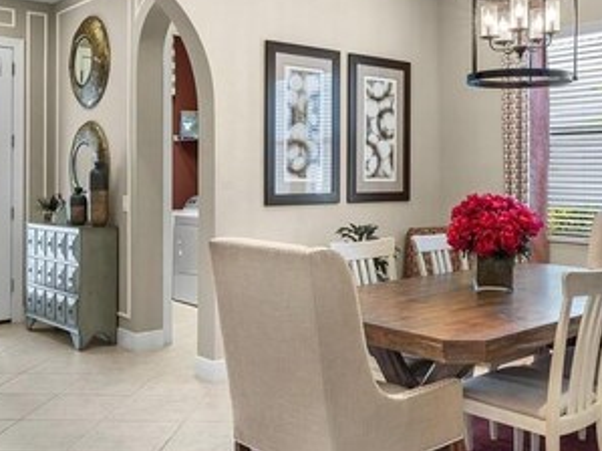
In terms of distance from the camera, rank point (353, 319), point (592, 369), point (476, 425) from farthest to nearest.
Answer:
point (476, 425) → point (592, 369) → point (353, 319)

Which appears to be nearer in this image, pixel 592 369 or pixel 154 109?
pixel 592 369

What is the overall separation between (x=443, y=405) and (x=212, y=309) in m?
2.45

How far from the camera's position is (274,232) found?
493 centimetres

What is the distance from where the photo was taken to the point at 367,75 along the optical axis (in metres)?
5.38

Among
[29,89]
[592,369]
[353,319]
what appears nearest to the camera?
[353,319]

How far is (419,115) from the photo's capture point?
578 cm

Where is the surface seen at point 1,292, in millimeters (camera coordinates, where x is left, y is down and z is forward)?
(2610, 575, 6638)

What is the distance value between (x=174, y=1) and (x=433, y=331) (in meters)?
2.79

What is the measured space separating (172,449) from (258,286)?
5.23 feet

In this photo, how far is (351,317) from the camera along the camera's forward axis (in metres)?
2.22

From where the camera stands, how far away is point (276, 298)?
2293 mm

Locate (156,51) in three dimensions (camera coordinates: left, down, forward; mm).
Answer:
(1087, -1323, 5500)

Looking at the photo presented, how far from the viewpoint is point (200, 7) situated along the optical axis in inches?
175

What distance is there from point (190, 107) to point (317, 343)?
6.39 meters

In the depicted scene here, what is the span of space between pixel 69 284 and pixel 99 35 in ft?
6.58

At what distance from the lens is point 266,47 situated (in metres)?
4.76

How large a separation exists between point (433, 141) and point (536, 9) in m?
2.91

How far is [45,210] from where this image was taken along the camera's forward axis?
6.27 m

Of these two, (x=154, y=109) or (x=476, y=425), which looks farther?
(x=154, y=109)

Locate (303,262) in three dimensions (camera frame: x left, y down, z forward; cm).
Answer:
(-1, 11, 216)

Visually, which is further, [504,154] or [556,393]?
[504,154]

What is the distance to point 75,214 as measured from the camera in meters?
5.86
